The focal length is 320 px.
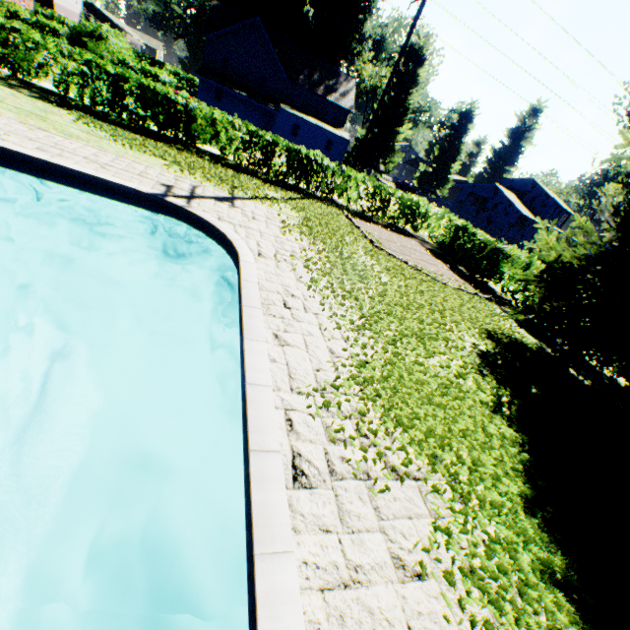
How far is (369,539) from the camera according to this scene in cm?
271

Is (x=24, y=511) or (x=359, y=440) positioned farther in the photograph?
(x=24, y=511)

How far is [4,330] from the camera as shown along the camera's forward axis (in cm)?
635

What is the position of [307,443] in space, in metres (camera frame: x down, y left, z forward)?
(1.34, 0.08, 3.28)

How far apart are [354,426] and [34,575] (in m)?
4.06

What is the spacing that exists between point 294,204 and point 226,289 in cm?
651

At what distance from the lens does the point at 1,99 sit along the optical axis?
29.6 feet

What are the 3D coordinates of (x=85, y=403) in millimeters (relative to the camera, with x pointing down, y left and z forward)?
(1583, 4130, 5660)

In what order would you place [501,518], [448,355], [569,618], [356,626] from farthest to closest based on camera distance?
1. [448,355]
2. [501,518]
3. [569,618]
4. [356,626]

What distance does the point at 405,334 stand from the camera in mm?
6301

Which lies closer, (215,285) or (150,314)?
(215,285)

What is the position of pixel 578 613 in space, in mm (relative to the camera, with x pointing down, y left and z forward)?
(2703, -2382, 2850)

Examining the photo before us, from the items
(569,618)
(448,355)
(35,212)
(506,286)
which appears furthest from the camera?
(506,286)

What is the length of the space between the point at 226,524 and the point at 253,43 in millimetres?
51634

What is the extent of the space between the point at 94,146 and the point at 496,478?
1187 centimetres

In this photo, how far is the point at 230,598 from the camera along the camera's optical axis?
8.92 ft

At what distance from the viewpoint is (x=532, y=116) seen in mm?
66375

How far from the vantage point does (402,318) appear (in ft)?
22.7

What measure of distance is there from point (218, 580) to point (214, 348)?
16.5 feet

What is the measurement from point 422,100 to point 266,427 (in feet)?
296

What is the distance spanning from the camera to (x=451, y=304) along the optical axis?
364 inches

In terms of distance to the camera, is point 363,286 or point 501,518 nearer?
point 501,518

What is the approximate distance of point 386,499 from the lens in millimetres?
3096
